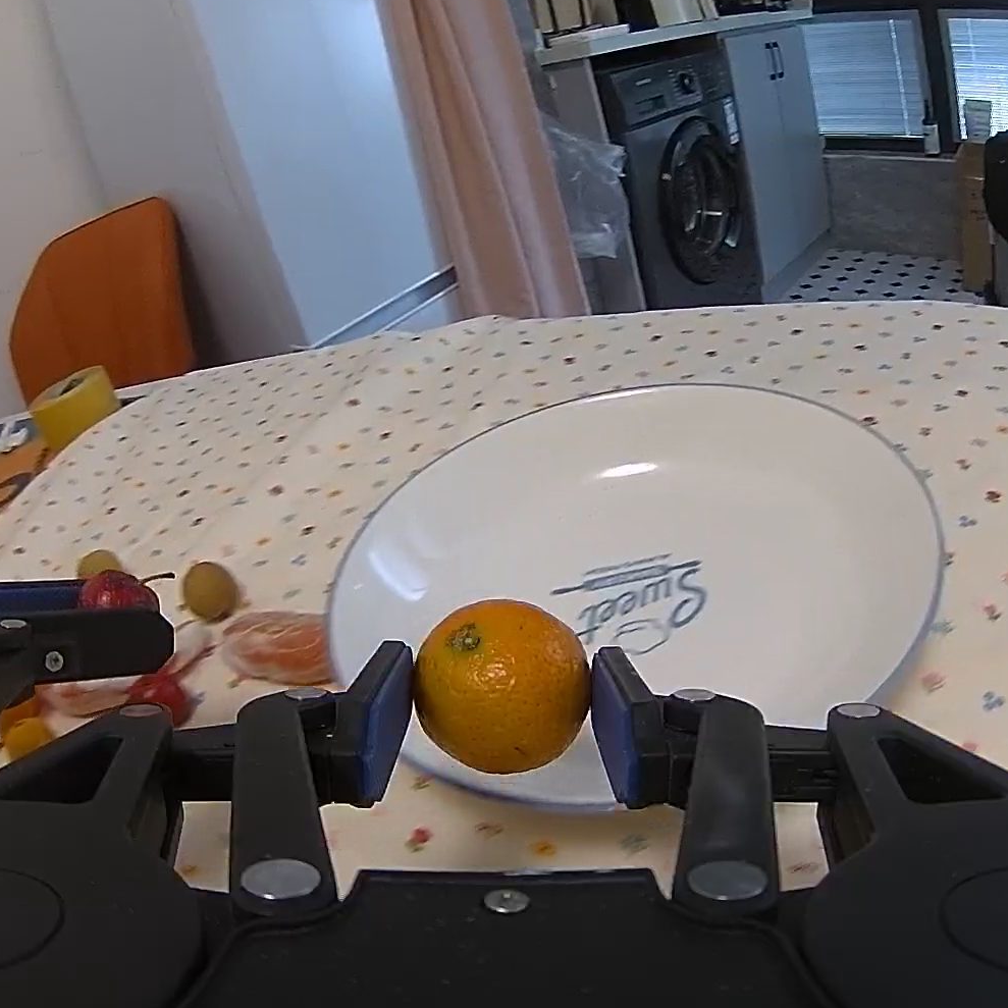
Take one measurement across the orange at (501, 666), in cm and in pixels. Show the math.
Actual size ≈ 3.3 cm
Endpoints: (501, 599), (501, 773)
Apparent size = 773 - 599 = 174 px
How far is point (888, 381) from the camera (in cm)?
35.4
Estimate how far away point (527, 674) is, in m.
0.131
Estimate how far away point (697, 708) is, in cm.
9.7
